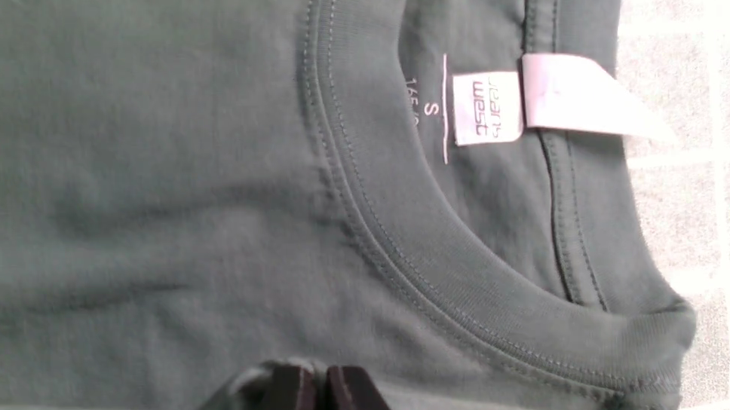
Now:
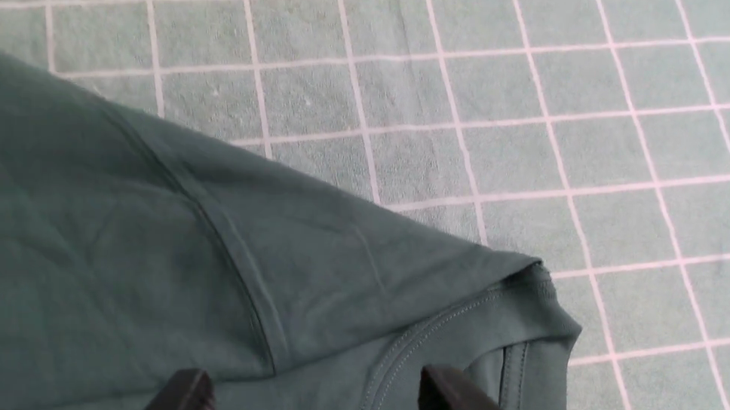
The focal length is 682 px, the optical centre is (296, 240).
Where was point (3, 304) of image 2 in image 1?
out of view
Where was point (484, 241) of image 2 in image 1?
out of view
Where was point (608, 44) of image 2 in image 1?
out of view
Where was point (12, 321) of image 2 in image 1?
out of view
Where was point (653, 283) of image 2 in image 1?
out of view
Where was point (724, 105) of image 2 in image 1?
out of view
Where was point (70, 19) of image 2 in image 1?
out of view
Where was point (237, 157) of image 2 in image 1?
out of view
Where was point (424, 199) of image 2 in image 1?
out of view
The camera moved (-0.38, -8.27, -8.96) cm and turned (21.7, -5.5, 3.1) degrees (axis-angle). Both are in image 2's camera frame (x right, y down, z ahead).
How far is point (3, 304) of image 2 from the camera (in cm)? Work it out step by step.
Same point in image 1: out of view, so can't triangulate
Depth: about 28.6 cm
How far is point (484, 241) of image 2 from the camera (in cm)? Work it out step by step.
Same point in image 1: out of view, so can't triangulate
Depth: about 32.5 cm
